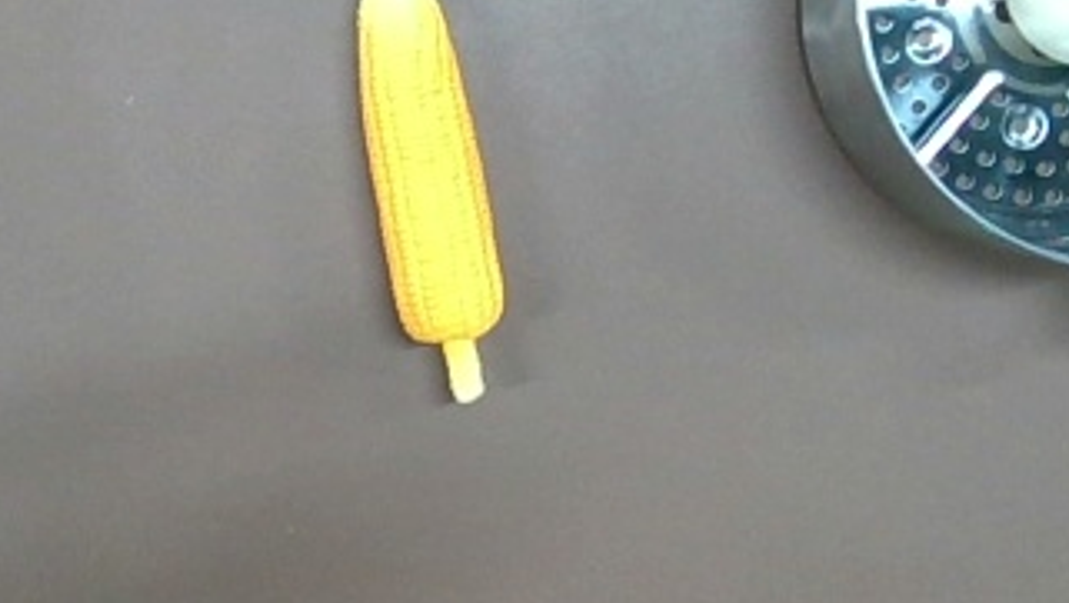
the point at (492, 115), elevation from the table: 0 cm
